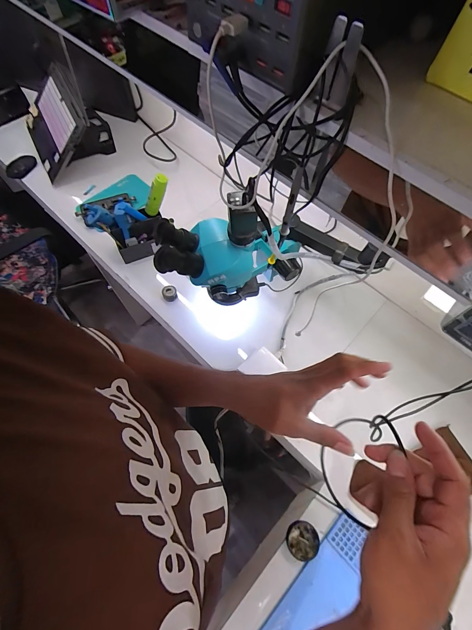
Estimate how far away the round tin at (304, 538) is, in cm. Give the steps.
Endpoints: (302, 520), (302, 562)
Real size ≈ 8.4 cm
Size in pixels = 562 − 520 = 42 px
Focal length ≈ 290 px
Depth = focal length × real size / size in pixels = 290 × 8.4 / 42 = 58.0 cm
